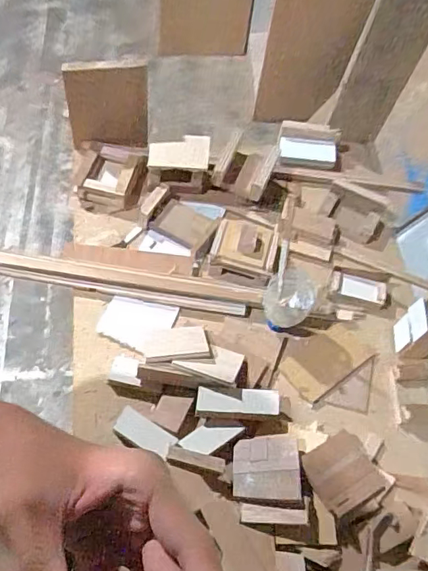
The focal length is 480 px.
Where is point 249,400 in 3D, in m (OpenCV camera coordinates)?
(0.046, 0.152, 0.629)

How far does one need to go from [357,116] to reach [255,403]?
0.570m

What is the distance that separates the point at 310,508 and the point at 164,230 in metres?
0.467

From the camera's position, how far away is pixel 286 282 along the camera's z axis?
2.305 ft

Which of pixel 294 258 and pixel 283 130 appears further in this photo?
pixel 283 130

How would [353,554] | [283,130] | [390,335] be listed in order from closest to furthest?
[353,554], [390,335], [283,130]

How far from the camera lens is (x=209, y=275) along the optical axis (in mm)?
764

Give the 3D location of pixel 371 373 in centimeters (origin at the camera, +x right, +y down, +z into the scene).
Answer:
(21.7, 12.8, 69.8)

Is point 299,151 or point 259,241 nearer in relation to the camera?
point 259,241

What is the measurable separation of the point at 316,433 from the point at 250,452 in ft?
0.292

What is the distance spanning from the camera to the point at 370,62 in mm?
858

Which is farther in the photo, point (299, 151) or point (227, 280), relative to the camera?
point (299, 151)

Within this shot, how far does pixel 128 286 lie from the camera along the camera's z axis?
0.728 metres

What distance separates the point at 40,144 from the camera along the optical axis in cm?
207.0

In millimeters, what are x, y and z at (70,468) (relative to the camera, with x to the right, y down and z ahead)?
(-69, 88, 215)

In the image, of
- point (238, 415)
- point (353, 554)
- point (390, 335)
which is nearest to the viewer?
point (353, 554)

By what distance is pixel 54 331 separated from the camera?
157.1cm

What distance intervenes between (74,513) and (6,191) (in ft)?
6.307

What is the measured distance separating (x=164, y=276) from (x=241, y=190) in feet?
0.665

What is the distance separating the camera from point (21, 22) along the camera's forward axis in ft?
7.830

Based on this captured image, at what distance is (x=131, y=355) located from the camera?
67.7cm

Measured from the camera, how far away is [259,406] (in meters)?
0.617

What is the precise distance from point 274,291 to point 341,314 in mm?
135
